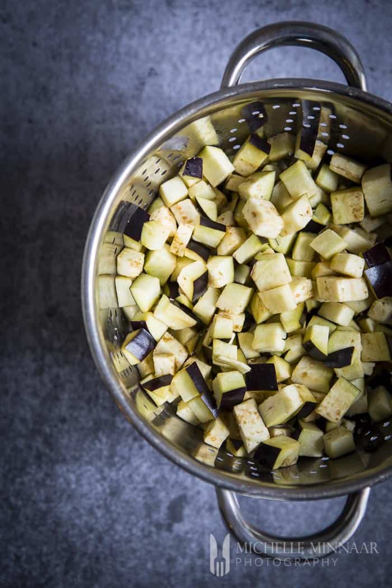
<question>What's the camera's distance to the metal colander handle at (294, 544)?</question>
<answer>Close to 442mm.</answer>
